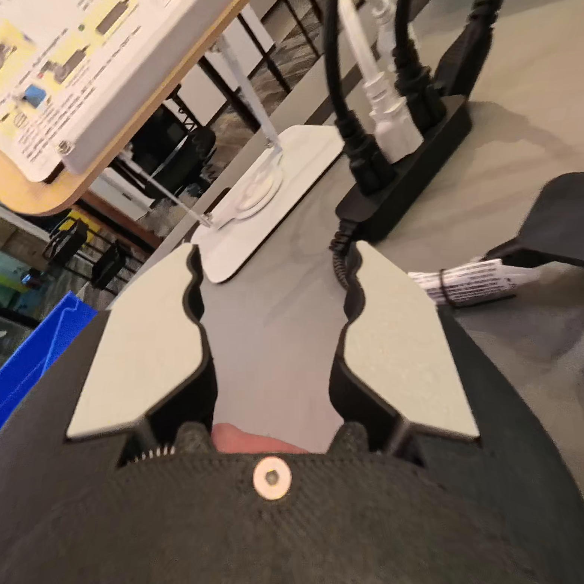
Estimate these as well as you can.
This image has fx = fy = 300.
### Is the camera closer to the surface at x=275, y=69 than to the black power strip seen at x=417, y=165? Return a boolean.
False

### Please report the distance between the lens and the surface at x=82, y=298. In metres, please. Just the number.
3.506

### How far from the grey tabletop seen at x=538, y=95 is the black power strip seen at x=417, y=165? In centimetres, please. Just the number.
9.0

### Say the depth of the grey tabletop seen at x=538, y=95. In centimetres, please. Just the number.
20.1

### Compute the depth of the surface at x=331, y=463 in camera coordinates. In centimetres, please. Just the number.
5.4

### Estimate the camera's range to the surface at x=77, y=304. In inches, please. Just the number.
11.3

